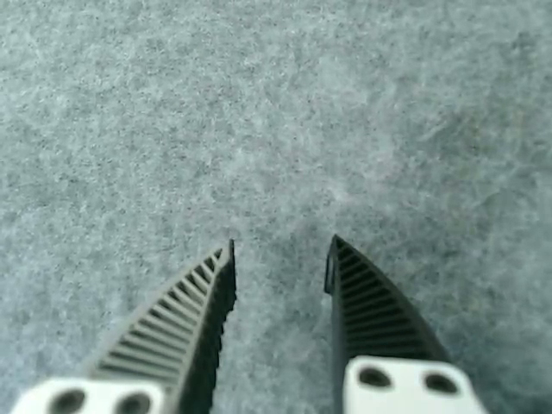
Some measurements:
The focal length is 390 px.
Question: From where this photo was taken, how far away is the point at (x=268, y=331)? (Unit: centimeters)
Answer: 12.7 cm.

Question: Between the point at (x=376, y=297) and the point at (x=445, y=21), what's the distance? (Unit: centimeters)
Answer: 10.4 cm.

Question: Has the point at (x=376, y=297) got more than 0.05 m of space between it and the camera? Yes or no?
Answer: Yes.

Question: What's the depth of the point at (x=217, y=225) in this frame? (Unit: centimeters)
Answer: 13.7 cm.

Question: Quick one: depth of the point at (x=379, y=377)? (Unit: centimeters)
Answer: 7.3 cm.

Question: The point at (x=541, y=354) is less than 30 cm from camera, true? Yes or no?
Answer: Yes.

